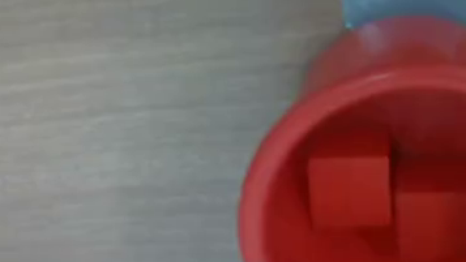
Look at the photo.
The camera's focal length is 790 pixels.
Does the red cube at (347, 160) come before or after the image centre in a left-to-right scan?
A: before
B: after
Answer: B
Which way should a virtual pan shift the view, right or left, so that the red cube at (347, 160) drifts toward the edge?
A: right
B: left
Answer: B
